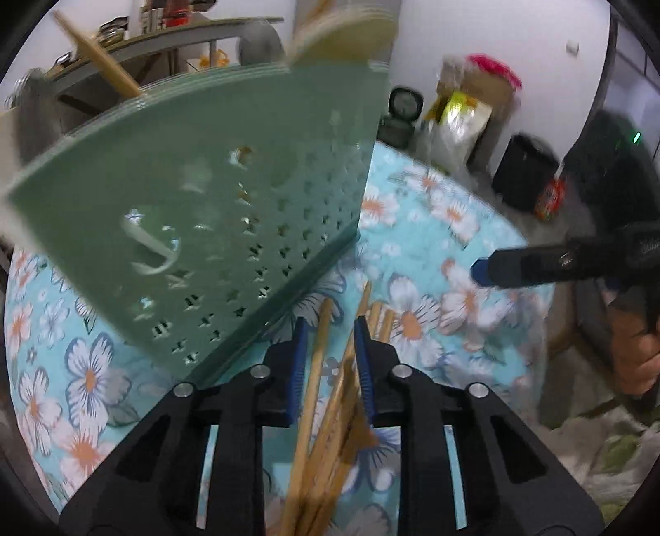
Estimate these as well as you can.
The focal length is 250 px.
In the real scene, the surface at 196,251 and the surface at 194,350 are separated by 2.3 inches, point to point.
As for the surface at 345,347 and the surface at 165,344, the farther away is the surface at 345,347.
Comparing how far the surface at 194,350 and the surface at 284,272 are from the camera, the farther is the surface at 284,272.
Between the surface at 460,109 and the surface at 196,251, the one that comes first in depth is the surface at 196,251.
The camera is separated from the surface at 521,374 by 5.8 inches.
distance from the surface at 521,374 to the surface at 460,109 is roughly 63.7 inches
